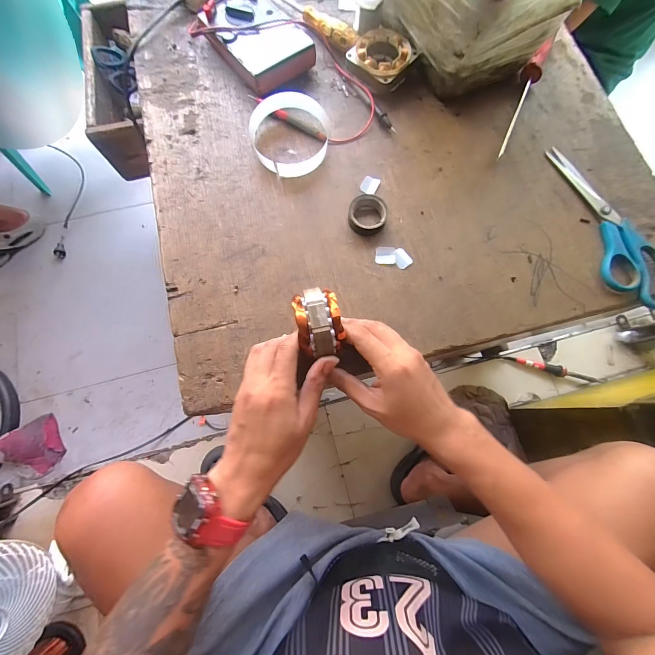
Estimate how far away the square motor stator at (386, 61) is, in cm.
43.0
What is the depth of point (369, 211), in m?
0.373
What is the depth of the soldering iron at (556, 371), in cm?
81.2
